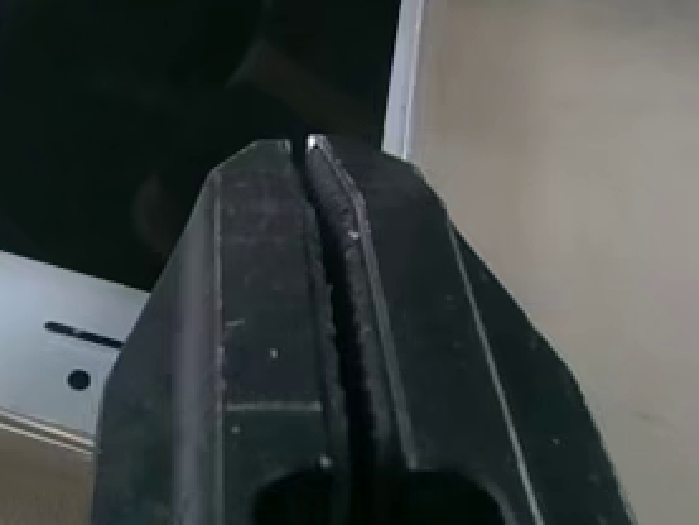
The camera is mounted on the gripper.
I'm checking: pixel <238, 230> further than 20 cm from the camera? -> no
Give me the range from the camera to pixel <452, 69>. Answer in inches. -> around 5.3 in
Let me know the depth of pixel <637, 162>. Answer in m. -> around 0.132 m
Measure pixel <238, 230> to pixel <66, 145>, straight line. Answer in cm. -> around 3.9 cm
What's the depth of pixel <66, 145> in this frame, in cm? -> around 11.0 cm
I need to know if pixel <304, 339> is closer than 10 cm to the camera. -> yes
